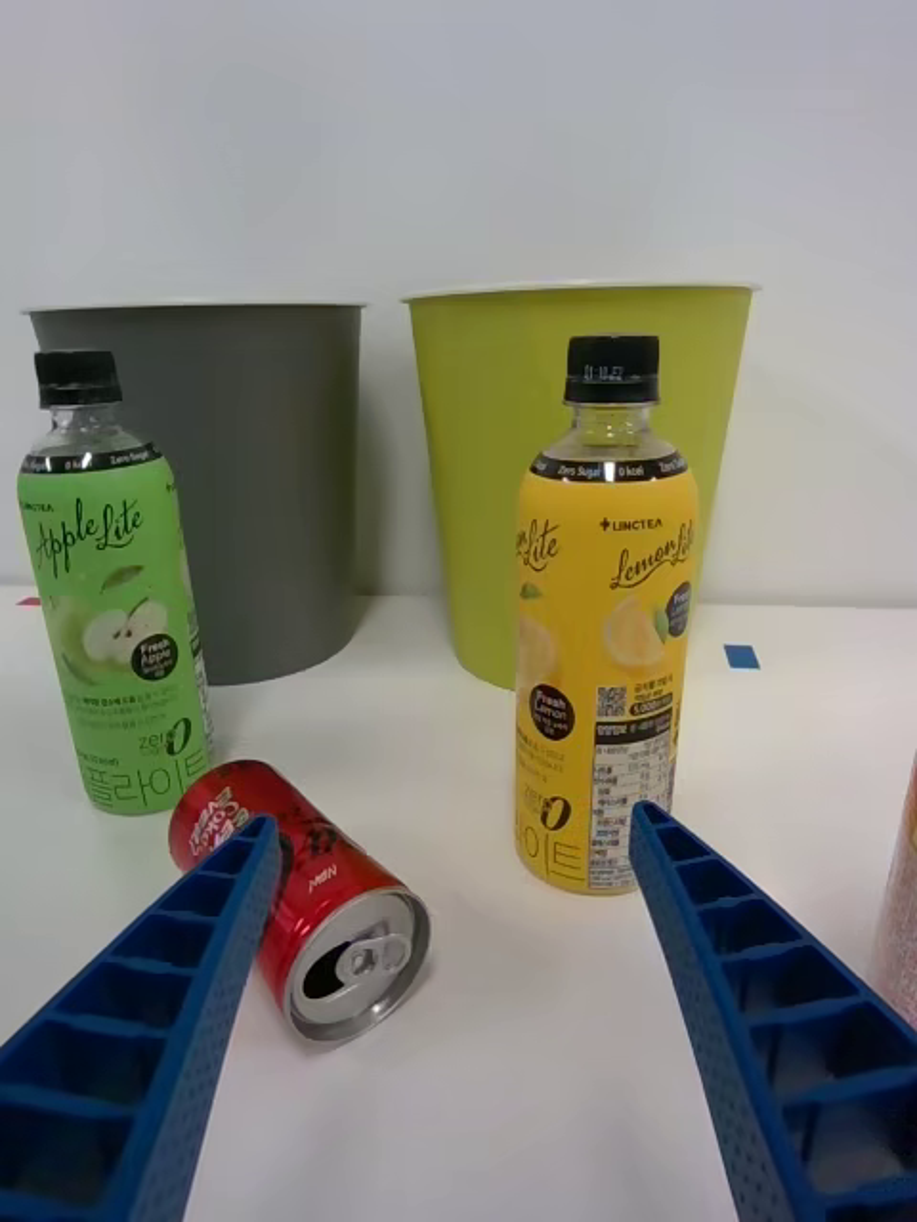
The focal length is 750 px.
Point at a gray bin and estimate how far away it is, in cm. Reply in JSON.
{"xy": [258, 434], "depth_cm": 42.6}
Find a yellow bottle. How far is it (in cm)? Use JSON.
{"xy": [606, 537], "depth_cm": 24.1}
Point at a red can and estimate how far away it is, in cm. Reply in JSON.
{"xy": [335, 940], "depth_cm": 22.6}
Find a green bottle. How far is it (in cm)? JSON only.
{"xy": [104, 531], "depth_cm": 29.1}
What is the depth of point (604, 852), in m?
0.28
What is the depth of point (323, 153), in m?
0.51
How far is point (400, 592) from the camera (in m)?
0.64
